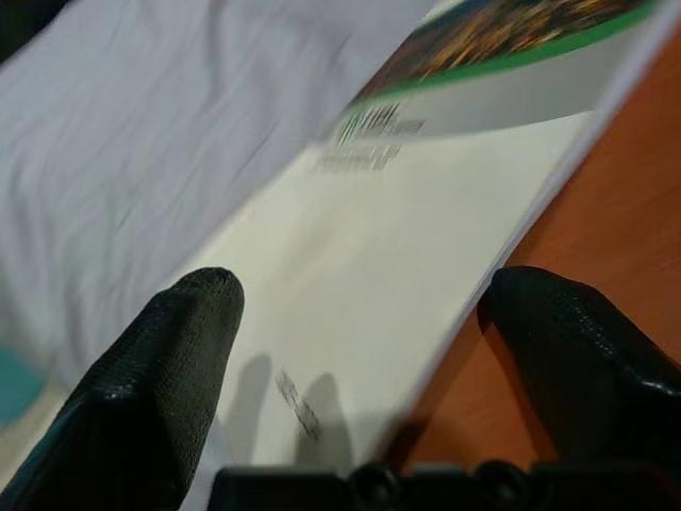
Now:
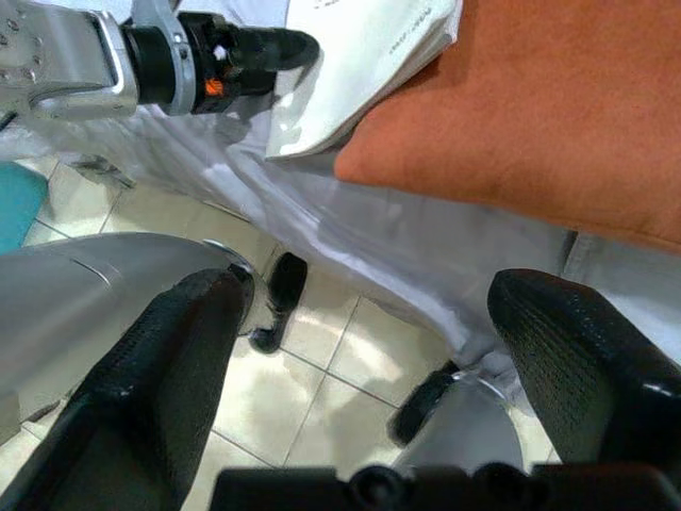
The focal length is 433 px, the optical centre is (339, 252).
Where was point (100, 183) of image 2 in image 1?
hidden
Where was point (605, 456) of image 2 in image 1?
on the gripper
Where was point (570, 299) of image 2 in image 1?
on the gripper
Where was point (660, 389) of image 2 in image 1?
on the gripper
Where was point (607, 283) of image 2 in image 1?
out of view
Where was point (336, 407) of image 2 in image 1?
out of view
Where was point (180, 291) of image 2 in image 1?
on the gripper
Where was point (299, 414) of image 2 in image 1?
out of view
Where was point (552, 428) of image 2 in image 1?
on the gripper
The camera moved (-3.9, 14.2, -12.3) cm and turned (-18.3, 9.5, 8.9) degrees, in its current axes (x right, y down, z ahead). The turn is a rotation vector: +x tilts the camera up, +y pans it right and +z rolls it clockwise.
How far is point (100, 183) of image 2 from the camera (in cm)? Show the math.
Match in image 1: hidden, so can't triangulate
Depth by eye ≈ 94.9 cm
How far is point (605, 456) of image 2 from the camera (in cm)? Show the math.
Match in image 1: it moves with the camera, so can't triangulate
Depth by eye ≈ 6.4 cm
